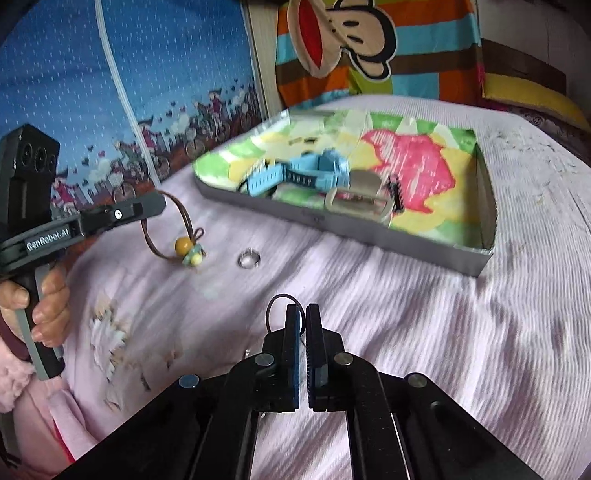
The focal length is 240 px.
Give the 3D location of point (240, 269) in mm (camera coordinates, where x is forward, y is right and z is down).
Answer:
(219, -51, 27)

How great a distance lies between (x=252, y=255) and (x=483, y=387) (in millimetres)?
227

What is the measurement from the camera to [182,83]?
76.8 cm

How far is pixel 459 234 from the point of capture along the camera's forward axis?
19.8 centimetres

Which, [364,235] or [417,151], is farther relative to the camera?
[417,151]

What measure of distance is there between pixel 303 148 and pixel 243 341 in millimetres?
295

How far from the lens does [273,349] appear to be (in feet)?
0.288

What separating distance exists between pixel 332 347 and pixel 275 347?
0.075 ft

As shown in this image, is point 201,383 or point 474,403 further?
point 474,403

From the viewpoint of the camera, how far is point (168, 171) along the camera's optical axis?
0.878 metres

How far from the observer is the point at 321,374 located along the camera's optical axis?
0.235 feet

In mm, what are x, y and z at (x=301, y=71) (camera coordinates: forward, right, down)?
(1191, 32, -1009)

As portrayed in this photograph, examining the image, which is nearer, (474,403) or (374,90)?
(474,403)

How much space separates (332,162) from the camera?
0.796ft

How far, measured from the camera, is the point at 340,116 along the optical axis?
375 mm

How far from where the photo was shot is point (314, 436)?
0.108 metres

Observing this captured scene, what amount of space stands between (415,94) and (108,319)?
61.51 inches

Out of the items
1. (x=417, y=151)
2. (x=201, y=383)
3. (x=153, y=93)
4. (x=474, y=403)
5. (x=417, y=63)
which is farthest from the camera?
(x=417, y=63)

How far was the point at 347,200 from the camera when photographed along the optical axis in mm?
218

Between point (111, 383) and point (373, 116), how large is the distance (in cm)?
49.2

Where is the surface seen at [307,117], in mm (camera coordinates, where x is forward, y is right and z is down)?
(410, 23, -229)

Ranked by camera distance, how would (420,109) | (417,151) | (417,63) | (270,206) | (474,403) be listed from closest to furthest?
(474,403)
(270,206)
(417,151)
(420,109)
(417,63)

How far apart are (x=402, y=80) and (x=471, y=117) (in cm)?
103.3
